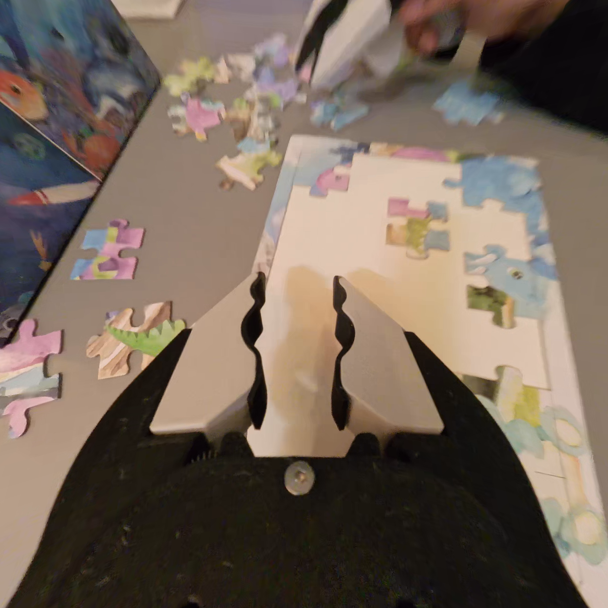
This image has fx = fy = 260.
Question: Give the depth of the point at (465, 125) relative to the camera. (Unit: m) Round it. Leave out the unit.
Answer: 0.24

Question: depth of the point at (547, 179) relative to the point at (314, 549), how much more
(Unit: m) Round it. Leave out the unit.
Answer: 0.17

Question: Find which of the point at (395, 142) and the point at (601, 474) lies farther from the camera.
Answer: point at (395, 142)

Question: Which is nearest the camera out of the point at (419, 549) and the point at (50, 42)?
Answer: point at (419, 549)

